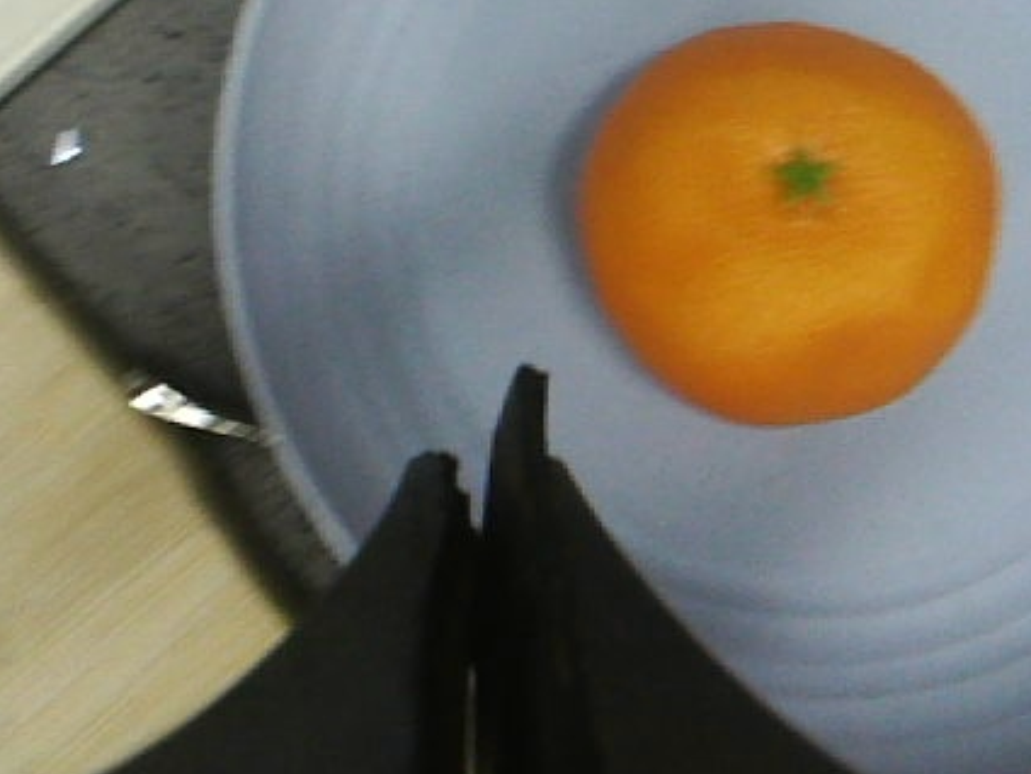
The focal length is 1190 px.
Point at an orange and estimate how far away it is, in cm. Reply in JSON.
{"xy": [792, 188], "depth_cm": 19.2}
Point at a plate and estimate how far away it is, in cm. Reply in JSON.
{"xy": [995, 581], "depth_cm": 23.1}
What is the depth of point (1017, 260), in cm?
24.9
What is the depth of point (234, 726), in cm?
7.1
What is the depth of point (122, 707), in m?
0.229
